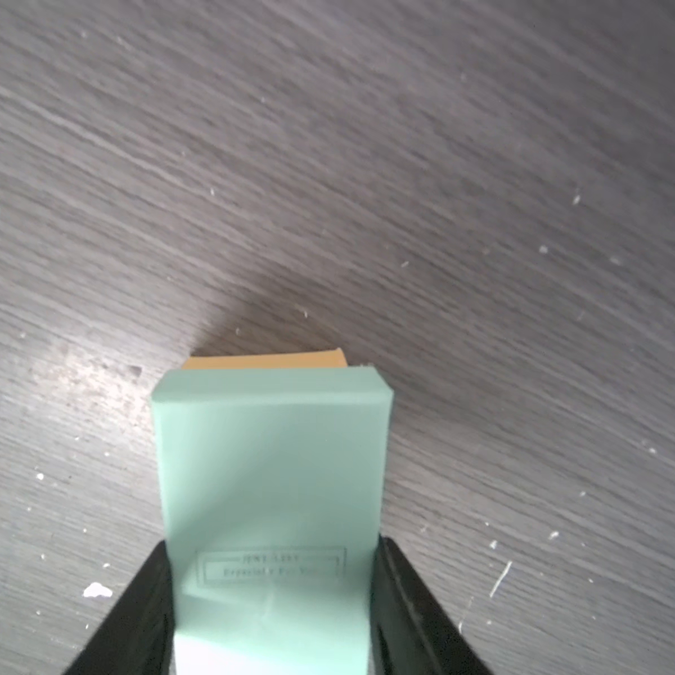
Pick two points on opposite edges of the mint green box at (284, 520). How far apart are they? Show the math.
Real size ≈ 4.6 cm
Opposite edges: (163, 520), (379, 520)
Size in the image = 379 - 163 = 216 px
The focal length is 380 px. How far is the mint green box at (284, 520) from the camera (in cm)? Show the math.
Distance from the camera = focal length * real size / size in the image = 380 * 4.6 / 216 = 8.1 cm
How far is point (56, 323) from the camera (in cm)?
11.8
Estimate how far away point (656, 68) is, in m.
0.10
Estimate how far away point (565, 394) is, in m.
0.12
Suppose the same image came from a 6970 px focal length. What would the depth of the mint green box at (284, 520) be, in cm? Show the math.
Distance from the camera = focal length * real size / size in the image = 6970 * 4.6 / 216 = 148.4 cm
